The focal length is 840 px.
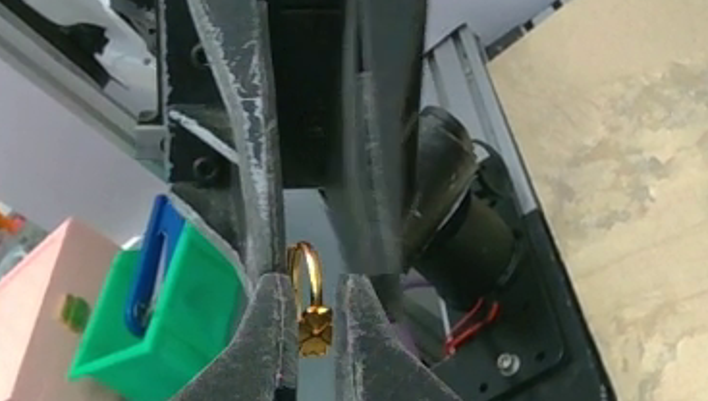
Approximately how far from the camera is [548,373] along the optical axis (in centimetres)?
48.7

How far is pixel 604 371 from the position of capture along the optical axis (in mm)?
474

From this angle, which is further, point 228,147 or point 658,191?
point 658,191

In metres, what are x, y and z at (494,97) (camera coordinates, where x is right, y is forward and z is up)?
(0.115, 0.692, 0.084)

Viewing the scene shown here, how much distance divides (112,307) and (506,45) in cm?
43.7

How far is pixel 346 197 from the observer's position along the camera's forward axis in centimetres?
17.9

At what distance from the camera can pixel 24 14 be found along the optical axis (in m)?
0.54

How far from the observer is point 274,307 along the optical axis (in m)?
0.12

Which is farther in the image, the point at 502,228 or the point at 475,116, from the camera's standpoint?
the point at 475,116

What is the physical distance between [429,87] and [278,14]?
574 mm

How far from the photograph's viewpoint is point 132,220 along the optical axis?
930 mm

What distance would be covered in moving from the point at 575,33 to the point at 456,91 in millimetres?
114

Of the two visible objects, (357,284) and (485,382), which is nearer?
(357,284)

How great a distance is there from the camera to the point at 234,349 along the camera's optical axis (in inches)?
4.11

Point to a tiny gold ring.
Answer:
(309, 282)

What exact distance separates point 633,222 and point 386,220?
0.39 meters

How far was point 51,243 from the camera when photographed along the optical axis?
34.15 inches

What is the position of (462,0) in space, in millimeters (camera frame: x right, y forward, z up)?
(97, 765, 181)
